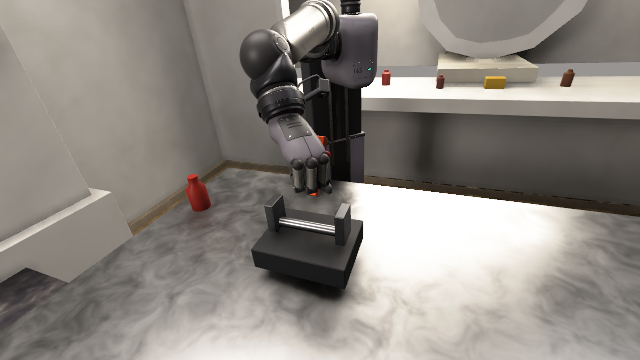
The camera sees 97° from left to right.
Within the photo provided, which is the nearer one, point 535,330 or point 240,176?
point 535,330

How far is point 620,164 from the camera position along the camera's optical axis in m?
1.84

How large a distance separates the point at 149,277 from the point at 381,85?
1824 millimetres

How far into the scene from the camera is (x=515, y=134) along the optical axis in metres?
1.97

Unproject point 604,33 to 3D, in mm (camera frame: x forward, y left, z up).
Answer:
(2157, -2154, 1109)

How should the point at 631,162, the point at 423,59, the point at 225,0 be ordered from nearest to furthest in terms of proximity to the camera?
the point at 631,162, the point at 225,0, the point at 423,59

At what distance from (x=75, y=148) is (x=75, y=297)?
5.410ft

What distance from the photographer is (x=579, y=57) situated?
2.27m

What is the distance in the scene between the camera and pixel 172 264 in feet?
1.96

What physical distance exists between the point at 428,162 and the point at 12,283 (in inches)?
92.04

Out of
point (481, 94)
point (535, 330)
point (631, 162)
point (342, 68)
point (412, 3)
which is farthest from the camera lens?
point (412, 3)

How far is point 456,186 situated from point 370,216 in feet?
6.05

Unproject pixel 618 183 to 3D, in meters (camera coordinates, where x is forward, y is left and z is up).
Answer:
(1.893, -1.984, -0.023)

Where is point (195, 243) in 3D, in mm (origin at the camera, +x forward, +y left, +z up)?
(652, 285, -145)

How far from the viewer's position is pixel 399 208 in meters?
0.72

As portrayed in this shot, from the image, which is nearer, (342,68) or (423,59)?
(342,68)

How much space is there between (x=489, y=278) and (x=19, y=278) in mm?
1318

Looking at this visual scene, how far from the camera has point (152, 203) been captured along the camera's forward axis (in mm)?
2299

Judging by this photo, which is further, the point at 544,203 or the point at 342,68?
the point at 544,203

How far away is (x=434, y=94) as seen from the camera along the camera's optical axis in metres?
1.67

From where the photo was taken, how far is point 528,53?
2370 millimetres

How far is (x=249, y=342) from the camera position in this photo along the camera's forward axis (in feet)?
1.44

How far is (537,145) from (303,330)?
2.19 m
